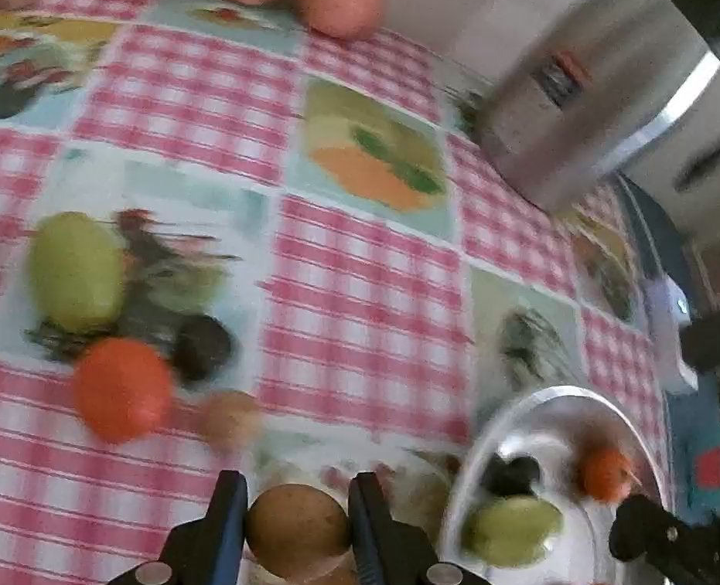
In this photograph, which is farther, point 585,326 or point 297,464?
point 585,326

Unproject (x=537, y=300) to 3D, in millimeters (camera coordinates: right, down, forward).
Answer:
(127, 3, 324)

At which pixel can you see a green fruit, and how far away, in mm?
(513, 522), 203 mm

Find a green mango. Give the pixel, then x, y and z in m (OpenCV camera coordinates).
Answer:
(74, 270), at (-0.103, -0.011, 0.151)

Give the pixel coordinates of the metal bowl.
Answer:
[468, 474]

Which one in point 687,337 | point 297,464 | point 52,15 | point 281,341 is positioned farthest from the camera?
point 687,337

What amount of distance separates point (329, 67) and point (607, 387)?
1.040ft

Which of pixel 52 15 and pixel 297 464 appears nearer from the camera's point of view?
pixel 297 464

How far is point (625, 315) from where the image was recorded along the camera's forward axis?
38.7 cm

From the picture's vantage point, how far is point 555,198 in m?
0.374

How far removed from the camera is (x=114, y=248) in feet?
0.548

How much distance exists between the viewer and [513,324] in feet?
0.983

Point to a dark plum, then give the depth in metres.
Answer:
(204, 344), 0.180 metres

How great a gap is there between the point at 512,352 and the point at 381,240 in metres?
0.107

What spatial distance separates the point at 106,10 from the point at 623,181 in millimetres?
552

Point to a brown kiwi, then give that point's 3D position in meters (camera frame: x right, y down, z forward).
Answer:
(295, 526), at (-0.014, 0.052, 0.097)

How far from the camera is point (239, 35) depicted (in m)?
0.302

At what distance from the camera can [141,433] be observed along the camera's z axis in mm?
148

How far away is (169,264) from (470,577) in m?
0.183

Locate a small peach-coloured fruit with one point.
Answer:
(229, 417)

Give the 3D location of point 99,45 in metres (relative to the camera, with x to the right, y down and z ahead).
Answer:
(-0.156, -0.165, 0.240)

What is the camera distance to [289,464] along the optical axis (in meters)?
0.192

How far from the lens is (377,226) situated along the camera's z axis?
0.276 meters
